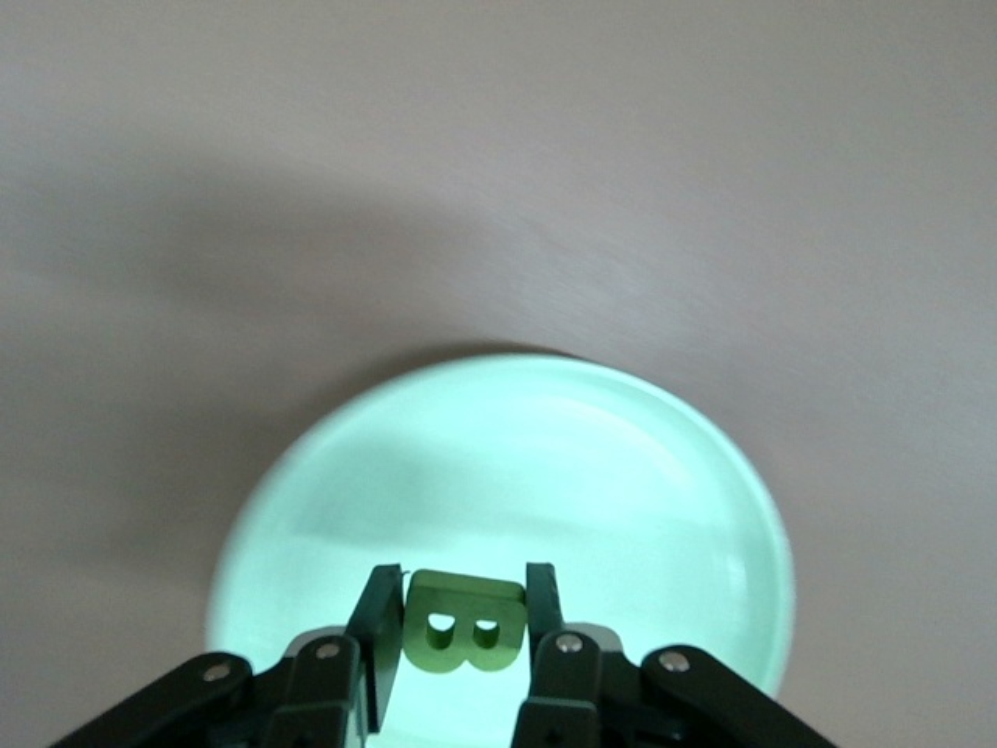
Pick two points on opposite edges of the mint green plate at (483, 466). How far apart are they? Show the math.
Physical size ≈ 17.8 cm
Edge pixels: (247, 506), (782, 529)
Size in the image = √((782 − 247)² + (529 − 506)²) = 535 px
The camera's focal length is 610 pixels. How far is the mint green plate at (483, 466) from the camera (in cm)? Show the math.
Distance from the camera = focal length × physical size ÷ size in the image = 610 × 17.8 ÷ 535 = 20.3 cm
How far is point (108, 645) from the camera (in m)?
0.212
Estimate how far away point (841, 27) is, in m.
0.209
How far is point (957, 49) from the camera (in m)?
0.215
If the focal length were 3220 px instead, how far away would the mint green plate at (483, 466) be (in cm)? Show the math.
Distance from the camera = focal length × physical size ÷ size in the image = 3220 × 17.8 ÷ 535 = 107.1 cm
